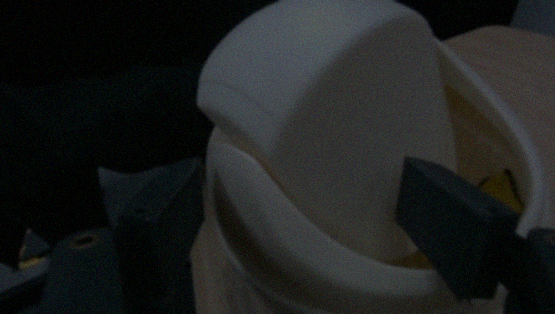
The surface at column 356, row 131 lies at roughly 4 in from the camera.
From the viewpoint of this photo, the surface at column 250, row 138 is 4 in away.
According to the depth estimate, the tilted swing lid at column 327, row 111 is 4 in from the camera.
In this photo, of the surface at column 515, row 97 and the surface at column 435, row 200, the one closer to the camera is the surface at column 435, row 200.
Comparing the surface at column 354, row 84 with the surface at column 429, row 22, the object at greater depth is the surface at column 429, row 22.
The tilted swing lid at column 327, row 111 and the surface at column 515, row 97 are 15 in apart.
